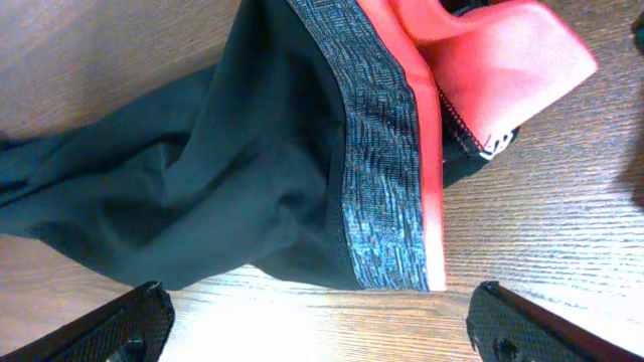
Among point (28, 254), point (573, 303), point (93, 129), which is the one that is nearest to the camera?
point (573, 303)

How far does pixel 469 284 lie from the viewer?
0.616 ft

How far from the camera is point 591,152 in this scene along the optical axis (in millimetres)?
150

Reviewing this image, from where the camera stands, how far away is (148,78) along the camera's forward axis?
26.8cm

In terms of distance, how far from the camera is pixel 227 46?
204mm

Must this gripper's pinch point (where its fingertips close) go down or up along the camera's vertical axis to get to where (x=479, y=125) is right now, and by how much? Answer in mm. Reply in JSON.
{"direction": "up", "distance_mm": 58}

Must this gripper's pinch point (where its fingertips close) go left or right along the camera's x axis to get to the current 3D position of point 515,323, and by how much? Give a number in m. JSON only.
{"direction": "right", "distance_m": 0.046}

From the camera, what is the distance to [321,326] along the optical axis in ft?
0.794

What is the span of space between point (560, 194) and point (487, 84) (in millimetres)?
73

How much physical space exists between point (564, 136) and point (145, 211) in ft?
0.960

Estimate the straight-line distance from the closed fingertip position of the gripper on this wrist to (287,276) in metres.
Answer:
0.146

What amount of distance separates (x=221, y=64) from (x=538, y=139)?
0.185 meters

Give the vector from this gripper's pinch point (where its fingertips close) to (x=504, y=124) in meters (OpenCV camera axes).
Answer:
(0.077, -0.058, 0.039)

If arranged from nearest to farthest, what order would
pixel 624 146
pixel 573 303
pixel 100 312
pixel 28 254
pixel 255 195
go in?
1. pixel 100 312
2. pixel 624 146
3. pixel 573 303
4. pixel 255 195
5. pixel 28 254

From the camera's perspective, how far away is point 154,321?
0.290 feet

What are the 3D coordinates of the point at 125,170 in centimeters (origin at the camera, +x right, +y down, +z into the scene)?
(-16.8, -0.8, 28.0)

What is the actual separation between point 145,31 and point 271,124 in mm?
143

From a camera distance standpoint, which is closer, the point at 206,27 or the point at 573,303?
the point at 573,303

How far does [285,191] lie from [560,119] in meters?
0.154

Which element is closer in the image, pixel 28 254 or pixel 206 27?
pixel 206 27

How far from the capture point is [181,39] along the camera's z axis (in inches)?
9.62

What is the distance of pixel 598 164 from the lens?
150 millimetres

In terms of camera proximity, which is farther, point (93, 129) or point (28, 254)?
point (28, 254)

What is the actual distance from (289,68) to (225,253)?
141 mm

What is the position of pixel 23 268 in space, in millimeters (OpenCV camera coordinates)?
(-417, 126, 456)

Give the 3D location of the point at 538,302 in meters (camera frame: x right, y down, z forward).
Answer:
(0.118, 0.066, 0.173)

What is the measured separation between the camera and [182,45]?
245mm
